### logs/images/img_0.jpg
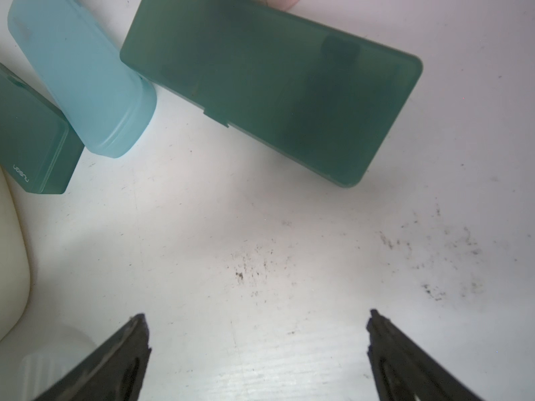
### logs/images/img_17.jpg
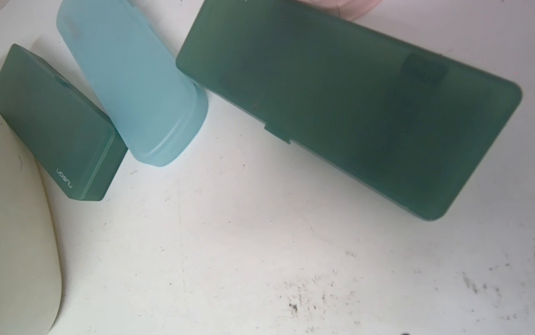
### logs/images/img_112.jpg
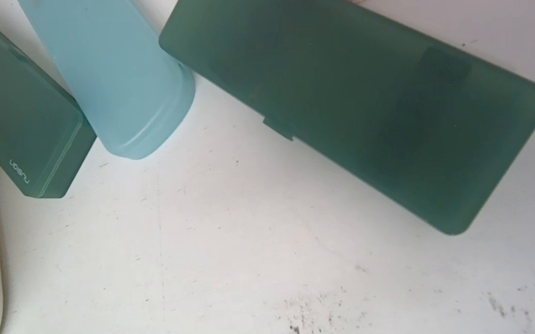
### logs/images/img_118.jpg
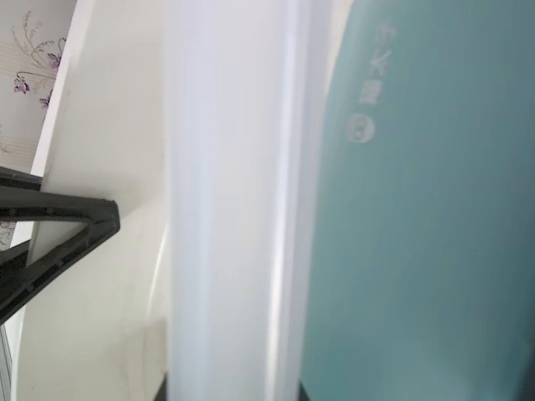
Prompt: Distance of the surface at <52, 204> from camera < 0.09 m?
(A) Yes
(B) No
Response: B

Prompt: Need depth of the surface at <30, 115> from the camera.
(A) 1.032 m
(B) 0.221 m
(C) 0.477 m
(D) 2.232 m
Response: C

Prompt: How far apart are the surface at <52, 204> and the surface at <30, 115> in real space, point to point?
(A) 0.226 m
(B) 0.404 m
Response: B

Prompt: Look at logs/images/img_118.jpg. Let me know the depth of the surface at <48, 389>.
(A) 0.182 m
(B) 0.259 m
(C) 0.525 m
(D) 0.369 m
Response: A

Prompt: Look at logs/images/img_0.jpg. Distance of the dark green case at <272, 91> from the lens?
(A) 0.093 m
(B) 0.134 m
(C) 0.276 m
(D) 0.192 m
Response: B

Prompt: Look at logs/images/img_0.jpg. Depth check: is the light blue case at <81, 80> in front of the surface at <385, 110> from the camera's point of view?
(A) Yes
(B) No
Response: B

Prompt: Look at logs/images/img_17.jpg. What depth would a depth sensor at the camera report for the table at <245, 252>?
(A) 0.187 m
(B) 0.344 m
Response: A

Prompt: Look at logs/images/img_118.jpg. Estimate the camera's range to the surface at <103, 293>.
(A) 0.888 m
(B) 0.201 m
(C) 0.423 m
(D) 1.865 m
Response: B

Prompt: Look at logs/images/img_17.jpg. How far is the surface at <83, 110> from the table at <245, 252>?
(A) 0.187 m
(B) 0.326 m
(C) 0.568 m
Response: A

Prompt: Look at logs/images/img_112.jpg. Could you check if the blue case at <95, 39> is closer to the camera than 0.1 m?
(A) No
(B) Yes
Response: A

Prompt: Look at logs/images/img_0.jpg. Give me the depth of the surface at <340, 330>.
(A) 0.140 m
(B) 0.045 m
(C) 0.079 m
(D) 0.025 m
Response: A

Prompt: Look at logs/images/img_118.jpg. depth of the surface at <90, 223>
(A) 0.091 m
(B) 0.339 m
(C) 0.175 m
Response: C

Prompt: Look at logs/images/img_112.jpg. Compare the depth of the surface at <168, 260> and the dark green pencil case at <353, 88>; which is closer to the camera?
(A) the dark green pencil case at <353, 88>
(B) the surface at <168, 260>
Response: A

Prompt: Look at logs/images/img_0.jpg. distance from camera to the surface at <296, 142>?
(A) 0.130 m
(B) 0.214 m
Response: A

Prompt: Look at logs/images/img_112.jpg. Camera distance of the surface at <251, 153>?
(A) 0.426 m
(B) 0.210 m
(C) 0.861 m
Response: B

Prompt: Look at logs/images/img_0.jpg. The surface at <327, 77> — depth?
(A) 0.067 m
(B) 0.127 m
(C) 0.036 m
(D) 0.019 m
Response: B

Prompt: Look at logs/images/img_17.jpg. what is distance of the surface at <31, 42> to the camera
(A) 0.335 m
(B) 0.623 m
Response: A

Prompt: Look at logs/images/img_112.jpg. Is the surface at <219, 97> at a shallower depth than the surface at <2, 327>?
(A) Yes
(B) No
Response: A

